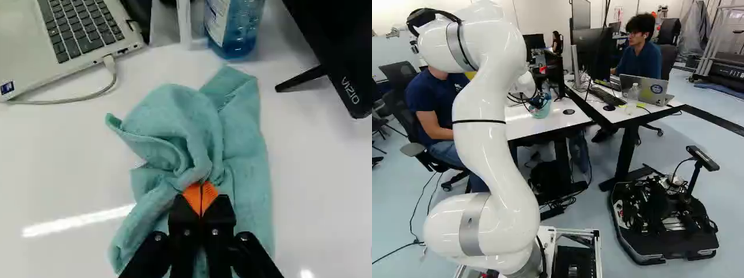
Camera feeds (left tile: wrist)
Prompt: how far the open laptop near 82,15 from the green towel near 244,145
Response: Roughly 33.8cm.

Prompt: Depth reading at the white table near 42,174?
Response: Roughly 23.4cm.

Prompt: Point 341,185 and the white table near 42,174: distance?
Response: Roughly 35.3cm.

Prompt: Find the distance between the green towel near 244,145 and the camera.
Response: Roughly 19.9cm.

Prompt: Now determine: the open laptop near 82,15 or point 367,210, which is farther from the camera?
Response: The open laptop near 82,15.

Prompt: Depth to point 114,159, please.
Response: Roughly 23.7cm.

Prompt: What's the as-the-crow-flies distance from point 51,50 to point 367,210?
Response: Roughly 47.2cm.

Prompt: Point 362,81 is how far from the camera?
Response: Roughly 17.9cm.

